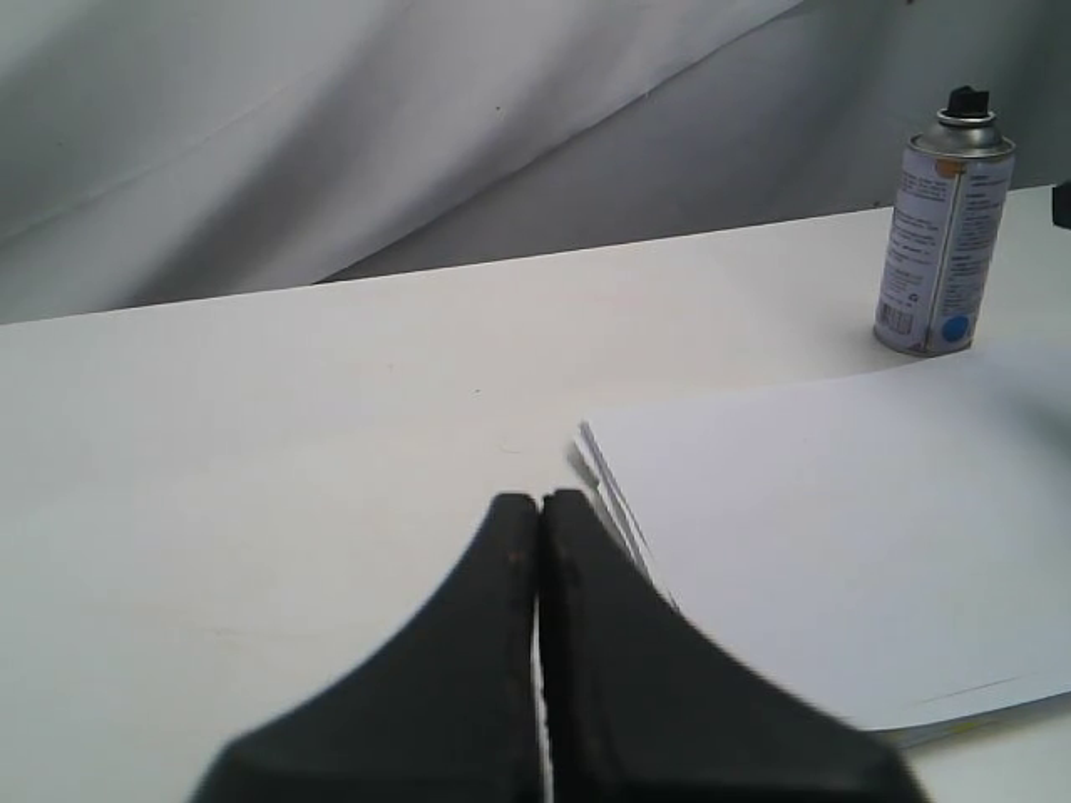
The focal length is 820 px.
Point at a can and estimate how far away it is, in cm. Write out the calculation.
Location: (961, 159)
Edge pixels: (913, 354), (975, 90)
Size in the image = sqrt((975 - 913)^2 + (354 - 90)^2) = 271 px
Real size ≈ 16.2 cm
Distance = focal length * real size / size in the image = 820 * 16.2 / 271 = 49.0 cm
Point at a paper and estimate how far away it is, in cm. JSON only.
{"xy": [860, 531], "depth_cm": 39.3}
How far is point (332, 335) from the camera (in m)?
0.630
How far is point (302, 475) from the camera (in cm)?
46.7
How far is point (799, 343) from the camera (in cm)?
56.8
